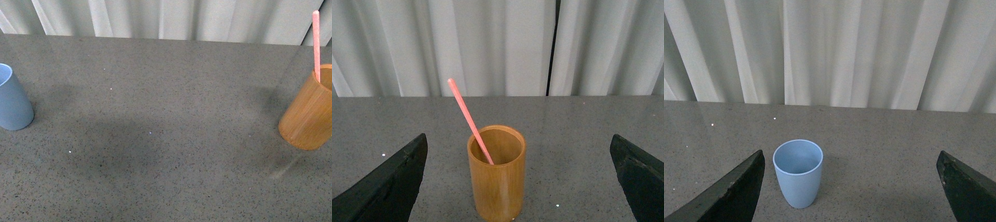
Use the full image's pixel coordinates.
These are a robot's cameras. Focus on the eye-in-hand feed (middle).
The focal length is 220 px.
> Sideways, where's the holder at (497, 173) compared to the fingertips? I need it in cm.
0.8 to the left
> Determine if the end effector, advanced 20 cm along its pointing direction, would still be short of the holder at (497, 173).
no
